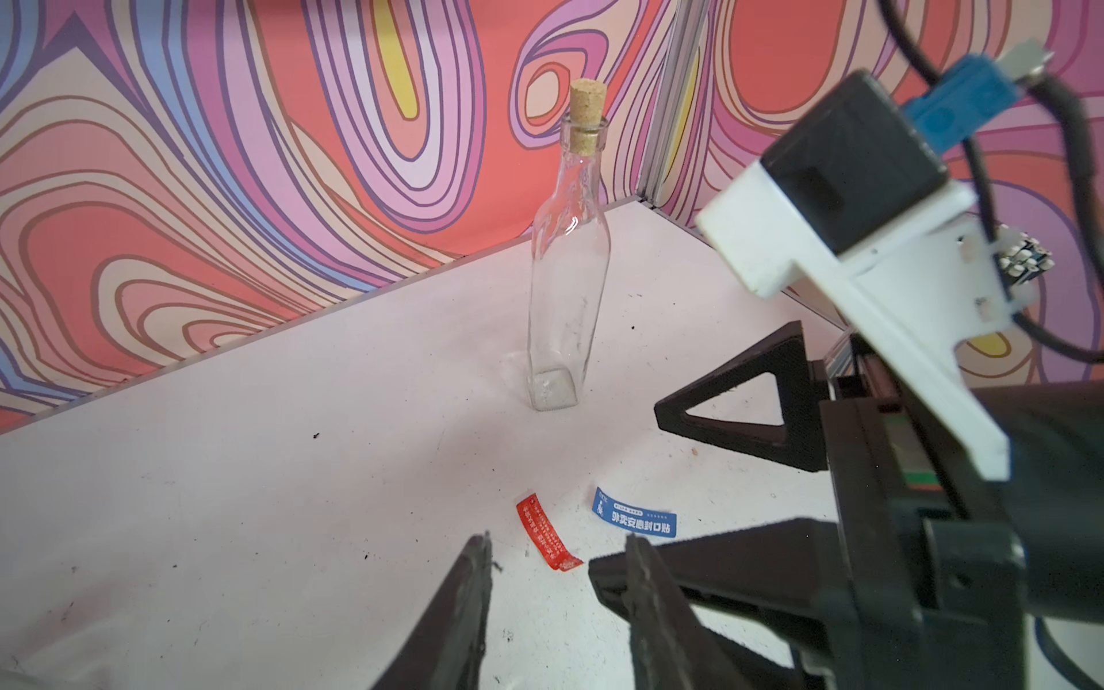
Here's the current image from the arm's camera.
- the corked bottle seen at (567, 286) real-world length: 11.0 inches.
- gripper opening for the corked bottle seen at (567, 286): 2.3 inches.
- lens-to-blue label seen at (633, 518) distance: 13.3 inches.
